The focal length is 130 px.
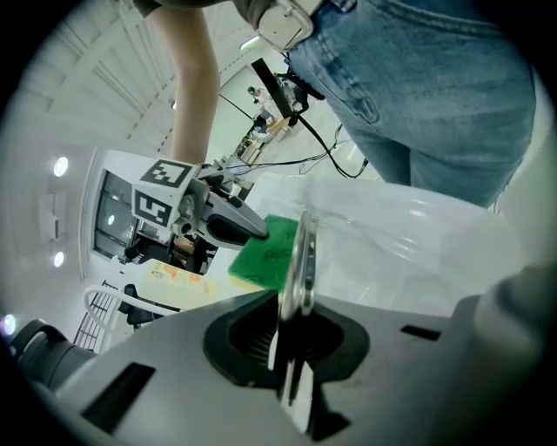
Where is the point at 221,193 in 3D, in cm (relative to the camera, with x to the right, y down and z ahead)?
(-9.0, -4.5, 18.7)

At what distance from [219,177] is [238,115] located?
13.618ft

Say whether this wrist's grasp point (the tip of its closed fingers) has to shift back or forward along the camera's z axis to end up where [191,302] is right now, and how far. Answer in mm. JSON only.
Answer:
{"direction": "forward", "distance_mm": 157}

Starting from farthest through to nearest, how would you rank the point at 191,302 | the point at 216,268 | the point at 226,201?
the point at 216,268 > the point at 191,302 > the point at 226,201

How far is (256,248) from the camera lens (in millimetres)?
183

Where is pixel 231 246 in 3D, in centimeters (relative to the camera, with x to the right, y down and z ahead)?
(-8.4, 4.0, 21.8)

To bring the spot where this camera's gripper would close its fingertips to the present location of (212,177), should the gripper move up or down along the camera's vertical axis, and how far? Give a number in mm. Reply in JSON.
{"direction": "up", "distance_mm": 122}

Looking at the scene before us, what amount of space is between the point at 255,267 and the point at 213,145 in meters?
4.365

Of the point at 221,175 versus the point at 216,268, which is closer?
the point at 221,175

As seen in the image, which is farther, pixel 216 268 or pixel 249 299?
pixel 216 268

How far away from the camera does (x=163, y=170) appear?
13.1cm

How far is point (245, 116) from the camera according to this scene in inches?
116.56

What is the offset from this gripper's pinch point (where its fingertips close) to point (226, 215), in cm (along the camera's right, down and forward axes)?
(-8.4, -6.4, 6.7)

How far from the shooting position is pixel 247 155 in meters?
3.232

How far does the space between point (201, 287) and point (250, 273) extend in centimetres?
24.7

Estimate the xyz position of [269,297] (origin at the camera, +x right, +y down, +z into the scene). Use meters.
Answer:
(-0.008, 0.054, 0.087)

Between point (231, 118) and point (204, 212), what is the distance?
4.233 meters

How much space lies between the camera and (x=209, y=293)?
0.296 metres

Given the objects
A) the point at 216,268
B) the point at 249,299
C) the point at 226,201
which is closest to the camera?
the point at 249,299

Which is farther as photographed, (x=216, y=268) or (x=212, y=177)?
(x=216, y=268)

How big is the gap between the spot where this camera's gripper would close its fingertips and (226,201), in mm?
131

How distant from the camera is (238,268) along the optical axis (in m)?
0.160

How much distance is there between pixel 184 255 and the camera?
1231mm

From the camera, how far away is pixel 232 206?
174 mm

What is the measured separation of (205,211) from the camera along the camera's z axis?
17.3 cm

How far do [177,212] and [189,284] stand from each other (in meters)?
0.238

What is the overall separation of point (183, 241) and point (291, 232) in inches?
61.89
